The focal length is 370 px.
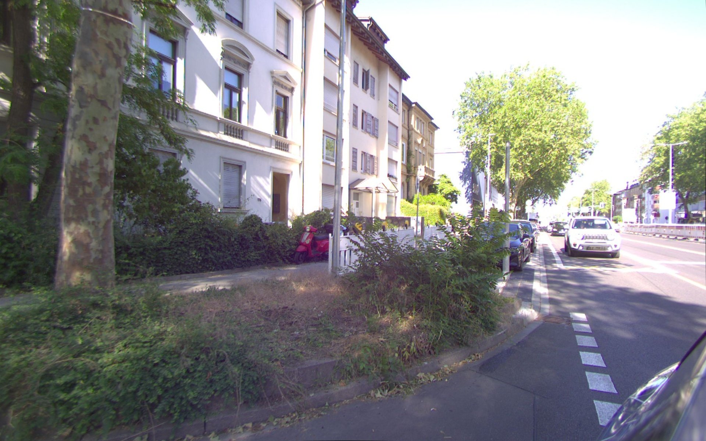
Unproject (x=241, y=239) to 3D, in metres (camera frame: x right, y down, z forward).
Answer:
(-2.83, 0.60, 9.71)

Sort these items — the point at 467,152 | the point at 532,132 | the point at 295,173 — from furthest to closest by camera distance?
the point at 467,152, the point at 532,132, the point at 295,173

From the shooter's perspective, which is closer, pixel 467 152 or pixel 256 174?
pixel 256 174

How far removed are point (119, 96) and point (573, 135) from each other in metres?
45.7

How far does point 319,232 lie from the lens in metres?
12.6

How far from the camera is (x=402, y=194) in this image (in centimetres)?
3420

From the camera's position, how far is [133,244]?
297 inches

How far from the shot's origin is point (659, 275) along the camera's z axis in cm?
984

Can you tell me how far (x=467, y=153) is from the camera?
6046cm

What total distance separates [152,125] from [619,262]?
15528 mm

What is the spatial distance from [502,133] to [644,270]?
35.5m

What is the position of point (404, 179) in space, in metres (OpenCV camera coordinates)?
(5.30, -3.33, 34.30)

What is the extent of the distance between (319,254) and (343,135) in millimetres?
4581

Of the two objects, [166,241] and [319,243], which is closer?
[166,241]

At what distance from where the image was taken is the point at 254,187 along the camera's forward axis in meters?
16.2

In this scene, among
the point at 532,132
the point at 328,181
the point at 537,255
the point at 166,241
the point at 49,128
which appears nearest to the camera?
the point at 166,241

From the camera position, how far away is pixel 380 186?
22.7m

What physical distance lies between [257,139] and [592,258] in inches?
570

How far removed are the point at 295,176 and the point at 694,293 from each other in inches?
610

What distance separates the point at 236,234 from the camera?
9158mm

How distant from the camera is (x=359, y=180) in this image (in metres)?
24.4

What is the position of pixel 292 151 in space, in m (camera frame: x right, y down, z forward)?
(-2.87, -3.18, 18.61)

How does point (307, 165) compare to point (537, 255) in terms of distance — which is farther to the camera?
point (307, 165)
